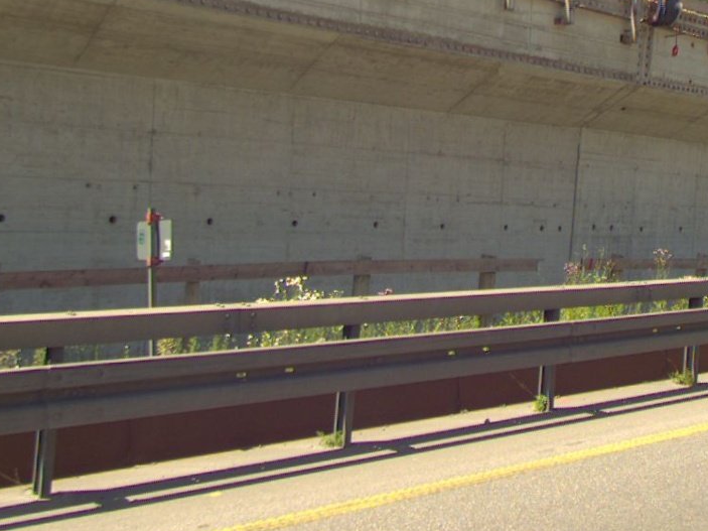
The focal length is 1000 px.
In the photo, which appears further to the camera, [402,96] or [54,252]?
[402,96]

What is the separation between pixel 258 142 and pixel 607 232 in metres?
6.37

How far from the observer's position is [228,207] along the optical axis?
11027 millimetres

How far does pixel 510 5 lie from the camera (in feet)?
38.7

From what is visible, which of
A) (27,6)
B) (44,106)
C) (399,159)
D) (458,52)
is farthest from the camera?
(399,159)

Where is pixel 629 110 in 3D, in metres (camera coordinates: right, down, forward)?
(4.08, -2.20, 14.51)

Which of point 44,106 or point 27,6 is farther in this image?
point 44,106

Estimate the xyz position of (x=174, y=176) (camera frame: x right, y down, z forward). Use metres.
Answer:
(-1.88, -0.90, 10.61)

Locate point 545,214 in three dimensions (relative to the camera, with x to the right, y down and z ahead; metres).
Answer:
(2.75, -0.71, 14.18)

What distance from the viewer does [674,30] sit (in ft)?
46.2

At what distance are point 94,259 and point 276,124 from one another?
2.53 meters

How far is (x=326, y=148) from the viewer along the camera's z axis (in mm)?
11757

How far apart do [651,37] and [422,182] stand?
4067 millimetres

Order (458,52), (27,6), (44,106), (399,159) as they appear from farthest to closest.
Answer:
(399,159)
(458,52)
(44,106)
(27,6)

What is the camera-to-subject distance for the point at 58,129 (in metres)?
9.74

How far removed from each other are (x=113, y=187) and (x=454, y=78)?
4.40 m

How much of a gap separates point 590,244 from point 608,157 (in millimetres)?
1315

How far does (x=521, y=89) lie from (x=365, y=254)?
301 centimetres

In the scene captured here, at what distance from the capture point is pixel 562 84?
514 inches

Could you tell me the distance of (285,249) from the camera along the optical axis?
37.8 feet

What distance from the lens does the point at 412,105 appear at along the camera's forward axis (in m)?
12.5

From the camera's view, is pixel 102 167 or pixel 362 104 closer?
pixel 102 167

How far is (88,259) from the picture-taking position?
33.1 feet
